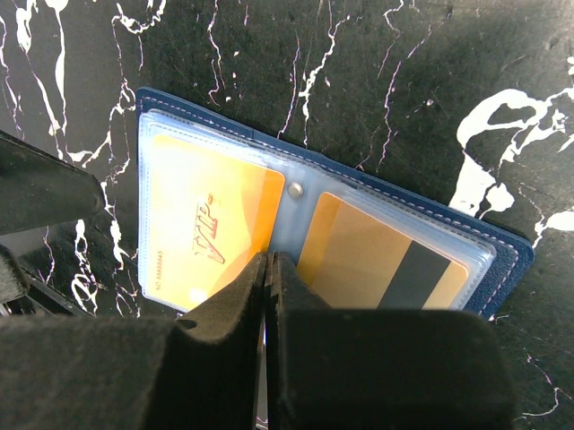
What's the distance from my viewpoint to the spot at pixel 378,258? 119 mm.
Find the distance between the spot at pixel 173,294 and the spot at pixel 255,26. 128 mm.
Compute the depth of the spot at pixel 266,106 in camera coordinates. 130 mm.
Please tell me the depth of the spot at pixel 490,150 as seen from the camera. 102 mm.
